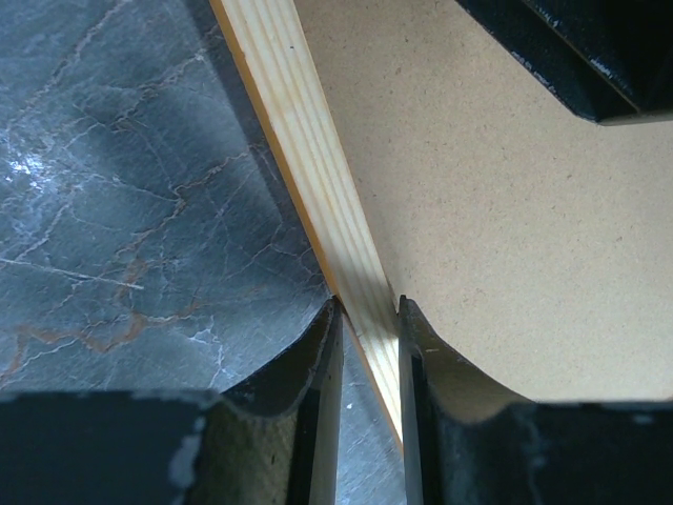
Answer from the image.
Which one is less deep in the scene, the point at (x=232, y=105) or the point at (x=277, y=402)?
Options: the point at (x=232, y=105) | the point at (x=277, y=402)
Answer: the point at (x=277, y=402)
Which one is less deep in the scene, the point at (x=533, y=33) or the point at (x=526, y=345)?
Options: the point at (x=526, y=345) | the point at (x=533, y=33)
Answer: the point at (x=533, y=33)
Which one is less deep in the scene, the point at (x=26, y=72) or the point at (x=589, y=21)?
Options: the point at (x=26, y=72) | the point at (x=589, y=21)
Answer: the point at (x=589, y=21)
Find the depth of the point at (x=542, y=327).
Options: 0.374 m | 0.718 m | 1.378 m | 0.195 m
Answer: 0.195 m
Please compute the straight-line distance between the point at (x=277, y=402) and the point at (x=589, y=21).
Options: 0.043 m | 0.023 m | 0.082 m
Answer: 0.082 m
